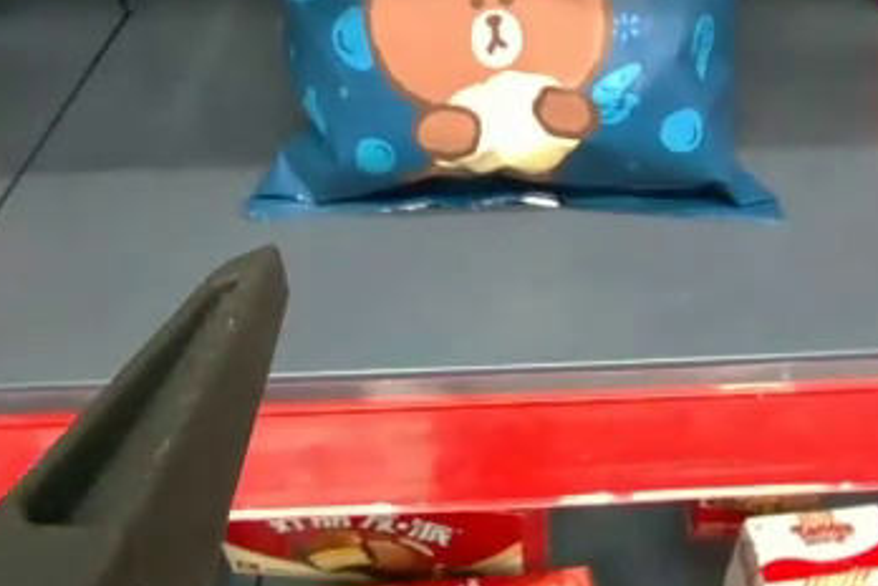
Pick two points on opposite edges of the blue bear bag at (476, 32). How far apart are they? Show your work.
Real size ≈ 16.8 cm
Edge pixels: (286, 32), (732, 32)
Apparent size = 732 - 286 = 446 px
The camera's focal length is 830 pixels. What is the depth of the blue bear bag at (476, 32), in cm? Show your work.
Distance = focal length × real size / apparent size = 830 × 16.8 / 446 = 31.3 cm
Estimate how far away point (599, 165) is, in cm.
32.3
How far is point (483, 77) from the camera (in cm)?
30.4
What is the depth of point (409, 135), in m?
0.31
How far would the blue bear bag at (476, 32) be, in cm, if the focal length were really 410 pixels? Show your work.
Distance = focal length × real size / apparent size = 410 × 16.8 / 446 = 15.4 cm
